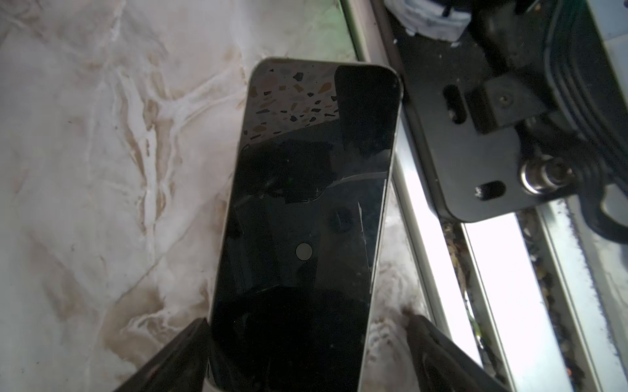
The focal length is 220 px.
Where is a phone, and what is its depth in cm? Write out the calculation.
Position in the image: (288, 317)
Edge pixels: (226, 217), (378, 239)
Apparent size = sqrt((378 - 226)**2 + (239 - 217)**2) = 154 px
Actual size ~ 6.7 cm
Distance = focal length * actual size / apparent size = 220 * 6.7 / 154 = 9.6 cm
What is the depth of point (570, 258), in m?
0.09
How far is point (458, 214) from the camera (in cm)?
8.8
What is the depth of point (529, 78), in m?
0.08
